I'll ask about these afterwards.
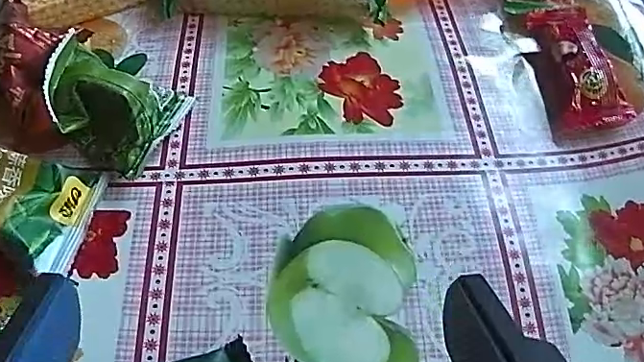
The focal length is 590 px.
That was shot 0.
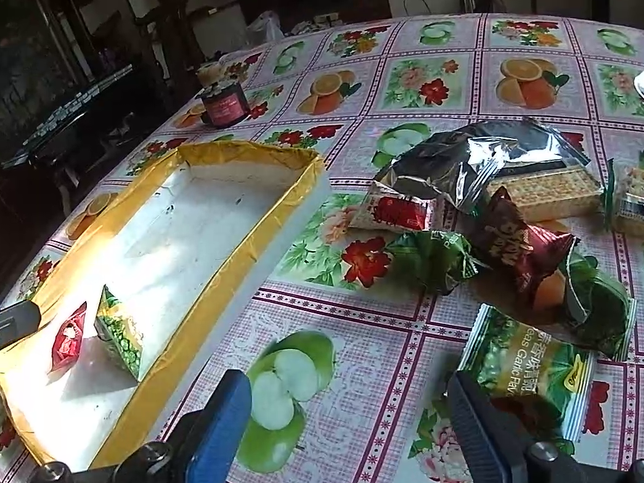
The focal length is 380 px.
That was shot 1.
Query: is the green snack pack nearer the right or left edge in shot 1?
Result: right
